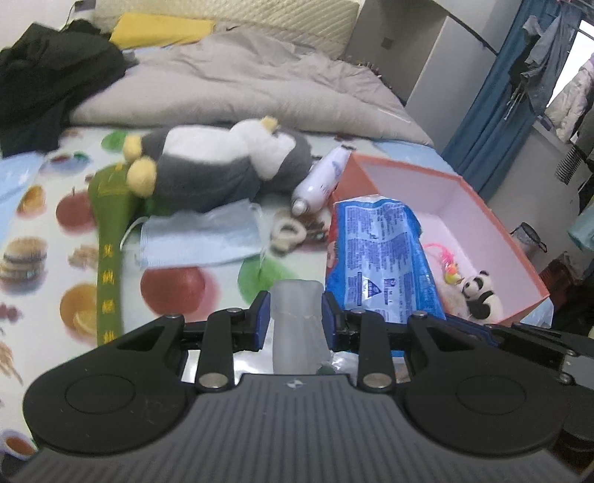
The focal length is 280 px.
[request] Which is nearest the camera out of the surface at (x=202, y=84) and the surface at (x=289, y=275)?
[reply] the surface at (x=289, y=275)
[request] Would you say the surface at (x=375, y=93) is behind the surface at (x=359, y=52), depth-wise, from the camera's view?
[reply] no
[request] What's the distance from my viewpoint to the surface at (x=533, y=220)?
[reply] 1.69m
